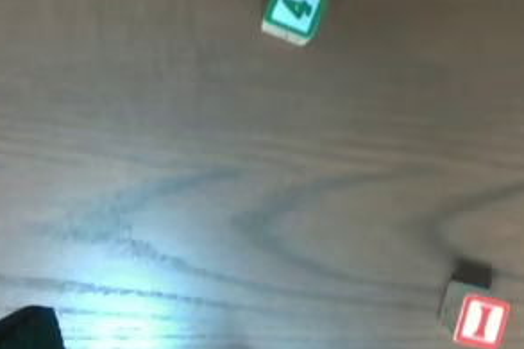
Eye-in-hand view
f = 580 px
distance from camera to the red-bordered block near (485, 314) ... 14.0 inches
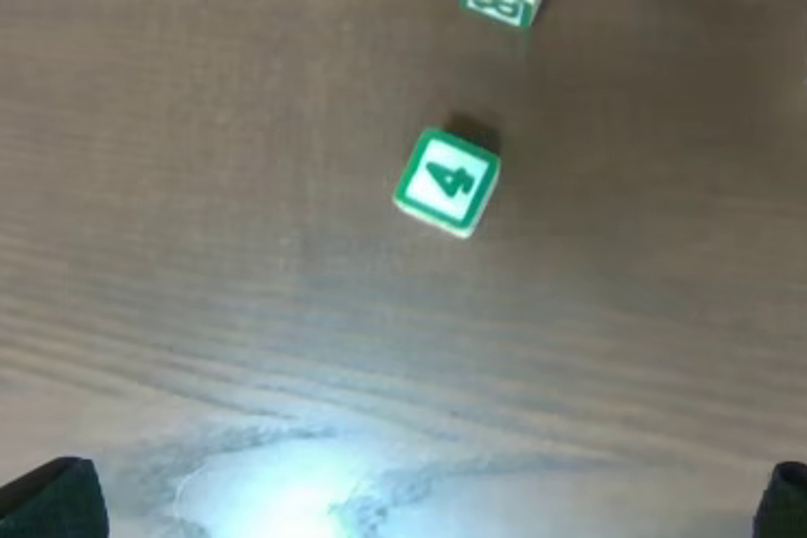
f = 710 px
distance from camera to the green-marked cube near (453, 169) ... 9.9 inches
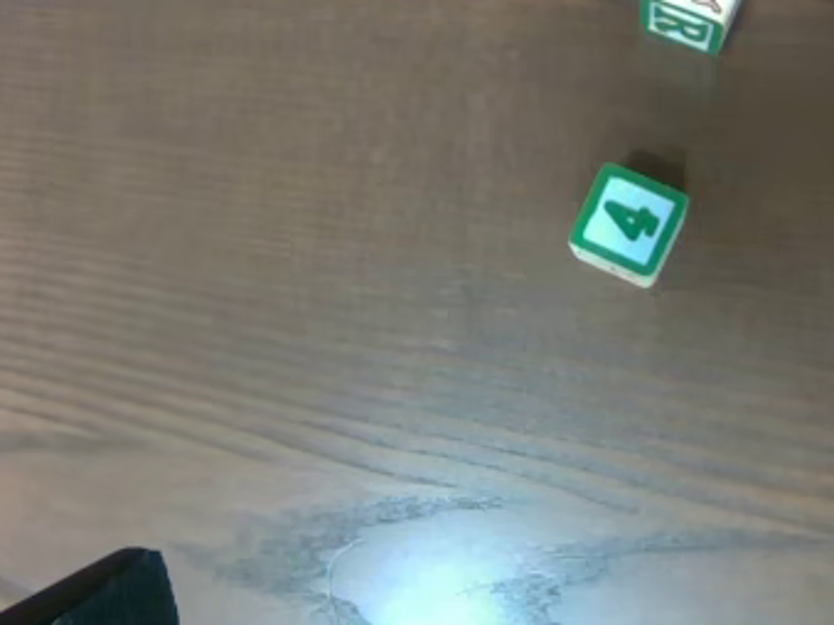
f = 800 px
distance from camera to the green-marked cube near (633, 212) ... 10.0 inches
